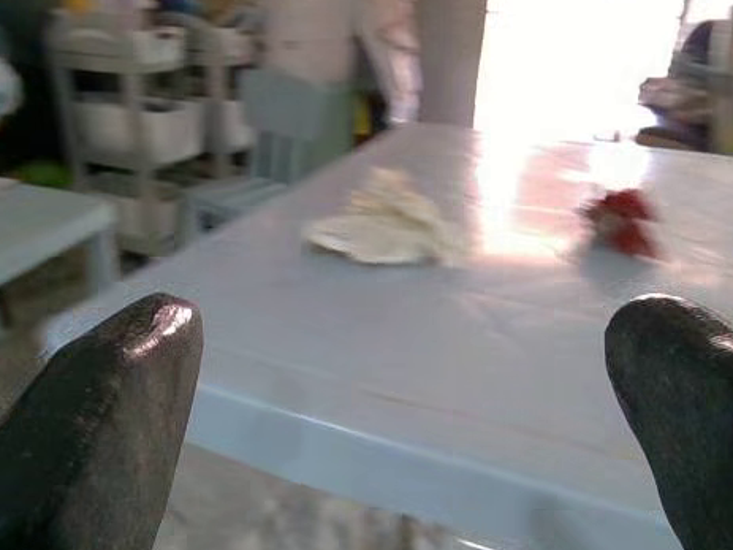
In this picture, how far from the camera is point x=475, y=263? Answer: approximately 47.6 cm
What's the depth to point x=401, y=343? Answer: approximately 36.3 cm
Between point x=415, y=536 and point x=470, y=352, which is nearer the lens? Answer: point x=470, y=352
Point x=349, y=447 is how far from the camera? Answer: approximately 28.8 cm
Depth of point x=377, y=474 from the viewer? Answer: approximately 28.5 cm
